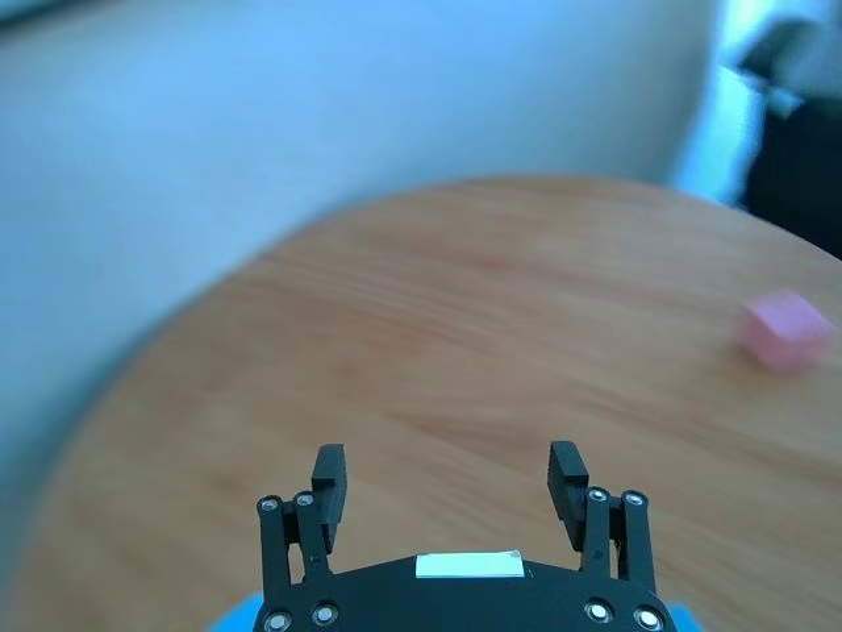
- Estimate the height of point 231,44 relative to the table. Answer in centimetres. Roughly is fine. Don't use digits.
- eighteen centimetres
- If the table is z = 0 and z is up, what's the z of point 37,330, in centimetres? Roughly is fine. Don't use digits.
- five centimetres
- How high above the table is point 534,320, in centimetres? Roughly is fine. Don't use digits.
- zero centimetres
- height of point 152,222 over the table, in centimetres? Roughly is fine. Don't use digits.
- eight centimetres
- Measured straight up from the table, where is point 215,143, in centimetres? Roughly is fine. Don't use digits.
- eleven centimetres
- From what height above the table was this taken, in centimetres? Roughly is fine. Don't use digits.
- twenty-nine centimetres
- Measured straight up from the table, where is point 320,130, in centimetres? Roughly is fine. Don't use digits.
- seven centimetres
